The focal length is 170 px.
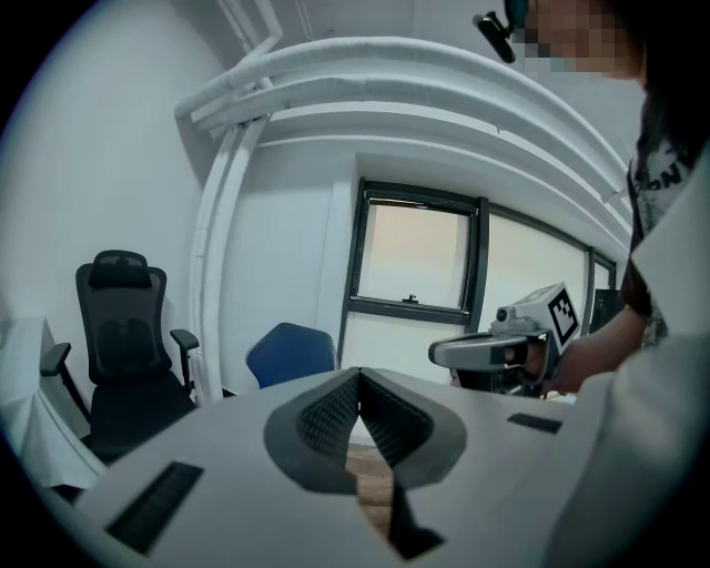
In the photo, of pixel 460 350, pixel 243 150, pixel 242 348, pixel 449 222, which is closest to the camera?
pixel 460 350

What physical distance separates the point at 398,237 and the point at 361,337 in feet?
2.558

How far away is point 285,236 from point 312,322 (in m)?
0.515

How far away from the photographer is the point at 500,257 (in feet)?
3.449

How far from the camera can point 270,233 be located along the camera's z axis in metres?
0.927

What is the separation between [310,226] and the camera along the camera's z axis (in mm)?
893

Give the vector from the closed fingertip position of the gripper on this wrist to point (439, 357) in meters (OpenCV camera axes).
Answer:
(0.078, 0.021, 0.041)

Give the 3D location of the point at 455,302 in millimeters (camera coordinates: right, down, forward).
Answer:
(753, 133, 1133)

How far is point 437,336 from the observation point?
1.117 metres

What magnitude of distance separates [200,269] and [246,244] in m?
0.321

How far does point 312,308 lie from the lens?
0.899 meters

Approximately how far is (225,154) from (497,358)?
4.631ft

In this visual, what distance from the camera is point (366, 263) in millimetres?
1208

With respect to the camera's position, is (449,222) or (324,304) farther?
(449,222)

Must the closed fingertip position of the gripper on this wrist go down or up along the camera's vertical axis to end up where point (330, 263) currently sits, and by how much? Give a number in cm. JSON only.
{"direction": "up", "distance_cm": 16.4}

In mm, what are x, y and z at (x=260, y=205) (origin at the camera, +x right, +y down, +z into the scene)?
(-604, -507, 936)

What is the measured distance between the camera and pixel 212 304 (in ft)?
2.459

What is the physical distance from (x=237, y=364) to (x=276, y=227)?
38.50 inches

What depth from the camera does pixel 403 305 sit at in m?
1.121

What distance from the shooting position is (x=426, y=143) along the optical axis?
801 millimetres

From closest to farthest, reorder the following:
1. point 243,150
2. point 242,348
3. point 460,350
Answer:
point 460,350, point 243,150, point 242,348

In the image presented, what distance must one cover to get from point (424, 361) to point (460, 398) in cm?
129.1

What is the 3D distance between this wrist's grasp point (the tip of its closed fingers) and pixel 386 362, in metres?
1.209

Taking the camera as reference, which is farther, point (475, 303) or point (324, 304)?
point (475, 303)

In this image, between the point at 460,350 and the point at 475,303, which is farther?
the point at 475,303

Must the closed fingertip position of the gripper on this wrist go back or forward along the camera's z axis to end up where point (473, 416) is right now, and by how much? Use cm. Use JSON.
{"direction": "back", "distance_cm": 6.7}

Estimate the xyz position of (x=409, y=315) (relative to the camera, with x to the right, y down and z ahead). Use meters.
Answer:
(0.381, 0.214, 1.105)
